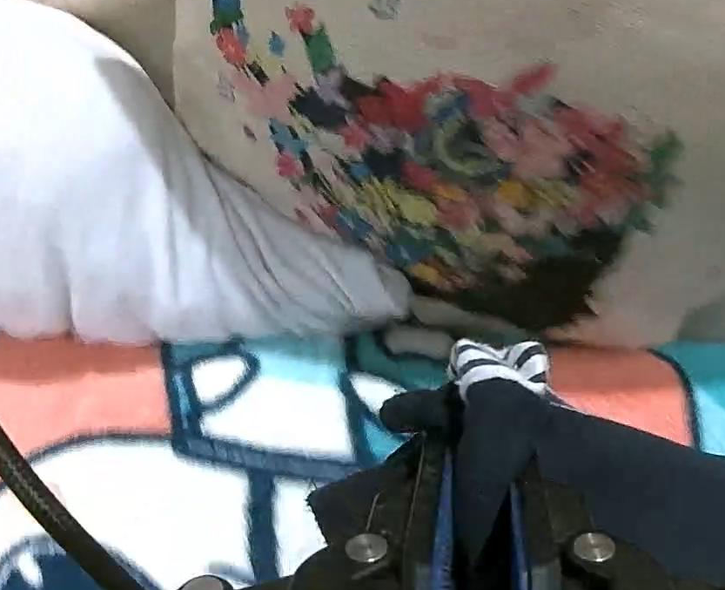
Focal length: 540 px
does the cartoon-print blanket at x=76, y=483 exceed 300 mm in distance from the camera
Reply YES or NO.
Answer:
NO
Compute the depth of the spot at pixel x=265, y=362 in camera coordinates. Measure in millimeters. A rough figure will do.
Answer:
285 mm from the camera.
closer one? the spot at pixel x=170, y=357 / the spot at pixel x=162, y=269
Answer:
Closer: the spot at pixel x=162, y=269
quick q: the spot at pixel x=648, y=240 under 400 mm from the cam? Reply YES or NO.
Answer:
YES
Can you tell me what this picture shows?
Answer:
A gripper holds dark fabric with a striped part above a colorful patterned cloth, with a white pillow-like item and a beige floral-decorated surface behind it.
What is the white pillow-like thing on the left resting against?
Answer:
It is resting against a beige surface with a colorful floral design.
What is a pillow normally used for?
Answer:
Resting your head on
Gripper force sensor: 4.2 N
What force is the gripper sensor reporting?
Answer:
4.2 N
